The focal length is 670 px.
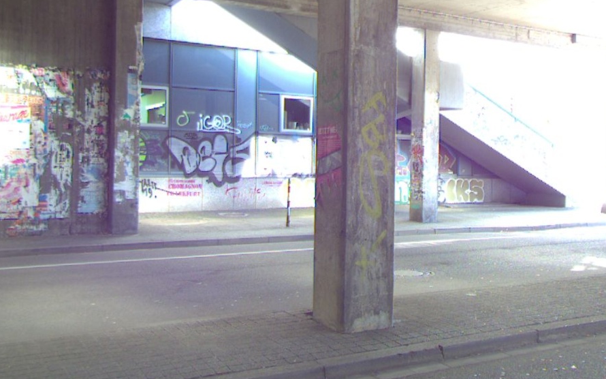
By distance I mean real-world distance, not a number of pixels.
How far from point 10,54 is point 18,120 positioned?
1084mm

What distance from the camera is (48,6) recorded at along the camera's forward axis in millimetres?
11965

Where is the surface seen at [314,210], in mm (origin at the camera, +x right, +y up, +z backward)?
(96, -164, -5516)

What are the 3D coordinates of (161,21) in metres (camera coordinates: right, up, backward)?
(-3.42, 3.91, -16.33)

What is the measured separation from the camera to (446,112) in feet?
60.1

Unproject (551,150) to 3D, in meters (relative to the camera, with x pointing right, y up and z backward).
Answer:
(7.71, 1.14, -20.35)

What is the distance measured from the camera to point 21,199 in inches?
471

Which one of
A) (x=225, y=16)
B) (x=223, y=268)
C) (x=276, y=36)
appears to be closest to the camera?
(x=223, y=268)

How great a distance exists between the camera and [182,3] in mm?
16514

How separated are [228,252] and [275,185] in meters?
7.72

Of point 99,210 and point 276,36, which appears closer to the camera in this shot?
point 99,210

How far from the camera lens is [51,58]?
475 inches

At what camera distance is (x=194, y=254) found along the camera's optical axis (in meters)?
10.2

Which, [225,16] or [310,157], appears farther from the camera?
[225,16]

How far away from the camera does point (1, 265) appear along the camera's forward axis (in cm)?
910

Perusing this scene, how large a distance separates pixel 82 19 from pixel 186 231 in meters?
4.12

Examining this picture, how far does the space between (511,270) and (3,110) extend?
8741 millimetres

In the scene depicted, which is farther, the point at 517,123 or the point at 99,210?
the point at 517,123

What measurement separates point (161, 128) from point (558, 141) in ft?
46.2

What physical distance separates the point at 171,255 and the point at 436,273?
3.93 metres

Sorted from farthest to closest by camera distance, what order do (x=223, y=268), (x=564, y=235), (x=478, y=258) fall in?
(x=564, y=235) > (x=478, y=258) > (x=223, y=268)

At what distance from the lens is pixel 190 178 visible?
17.0 metres

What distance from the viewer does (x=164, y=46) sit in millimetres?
16509
